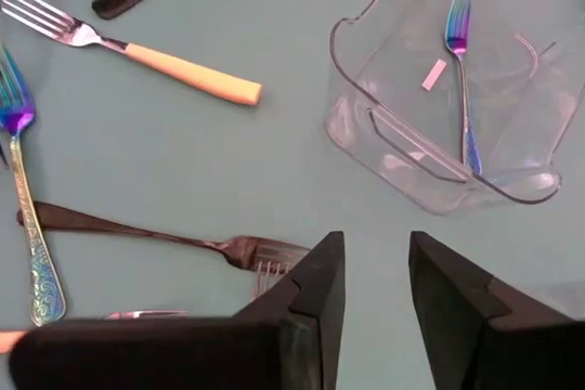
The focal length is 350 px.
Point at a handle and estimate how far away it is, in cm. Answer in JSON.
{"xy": [241, 91], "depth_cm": 28.7}
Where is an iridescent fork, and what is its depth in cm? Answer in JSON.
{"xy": [14, 101], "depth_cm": 25.7}
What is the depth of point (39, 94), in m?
0.267
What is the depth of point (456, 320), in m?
0.073
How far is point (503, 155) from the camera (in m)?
0.338
